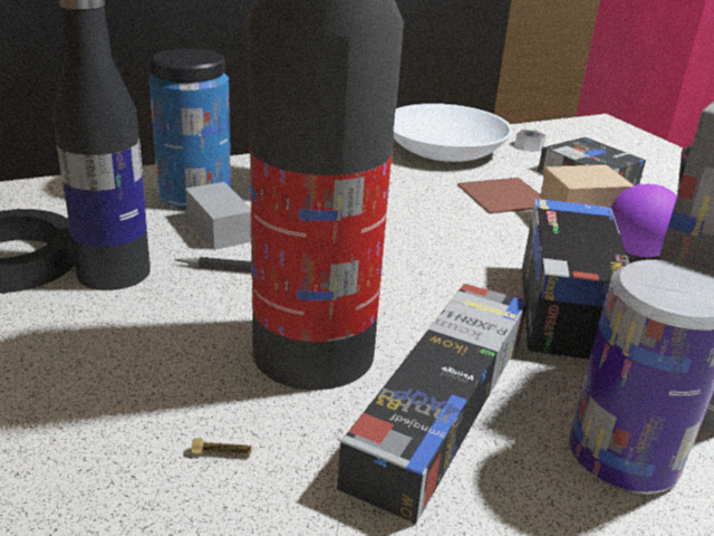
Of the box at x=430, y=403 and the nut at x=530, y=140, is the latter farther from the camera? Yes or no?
yes
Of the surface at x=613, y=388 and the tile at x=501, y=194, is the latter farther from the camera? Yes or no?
yes
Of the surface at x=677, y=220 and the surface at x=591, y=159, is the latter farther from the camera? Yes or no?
yes
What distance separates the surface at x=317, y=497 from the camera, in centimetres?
I'd say 41.7 cm.
